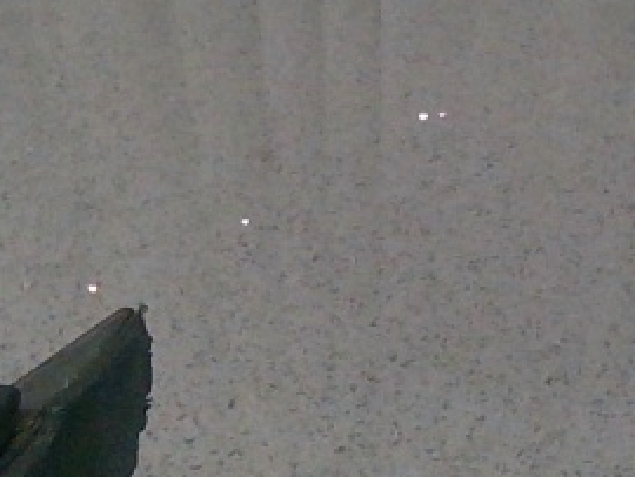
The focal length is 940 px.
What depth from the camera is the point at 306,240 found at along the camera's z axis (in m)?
0.459

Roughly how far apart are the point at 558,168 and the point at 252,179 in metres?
0.164

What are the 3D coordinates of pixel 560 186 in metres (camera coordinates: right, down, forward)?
(0.129, -0.027, 0.484)

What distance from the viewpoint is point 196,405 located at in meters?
0.383

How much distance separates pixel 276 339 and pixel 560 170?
0.618ft

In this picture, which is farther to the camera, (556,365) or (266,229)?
(266,229)

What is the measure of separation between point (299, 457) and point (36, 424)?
28.5cm

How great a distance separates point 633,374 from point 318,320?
0.135m

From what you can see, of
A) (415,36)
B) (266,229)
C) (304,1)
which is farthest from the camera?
(304,1)

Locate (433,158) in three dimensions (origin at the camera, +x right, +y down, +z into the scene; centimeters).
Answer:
(6.4, -4.4, 50.8)

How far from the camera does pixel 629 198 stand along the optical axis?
18.61 inches

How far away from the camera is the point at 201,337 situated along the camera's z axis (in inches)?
16.21

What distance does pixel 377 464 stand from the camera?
0.355 meters

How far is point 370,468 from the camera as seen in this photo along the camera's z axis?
0.355 metres

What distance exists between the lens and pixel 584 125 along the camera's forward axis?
1.734 ft

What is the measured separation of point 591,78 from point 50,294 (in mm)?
343

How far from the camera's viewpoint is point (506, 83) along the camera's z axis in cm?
57.1

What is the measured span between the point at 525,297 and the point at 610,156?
129 mm

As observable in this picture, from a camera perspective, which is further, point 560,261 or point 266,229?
point 266,229

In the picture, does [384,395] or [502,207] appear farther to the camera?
[502,207]

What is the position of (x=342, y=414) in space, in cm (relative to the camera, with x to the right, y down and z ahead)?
(1.1, 6.8, 37.5)

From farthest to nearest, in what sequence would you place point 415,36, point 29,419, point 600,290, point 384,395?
1. point 415,36
2. point 600,290
3. point 384,395
4. point 29,419

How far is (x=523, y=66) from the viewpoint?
58.7 cm
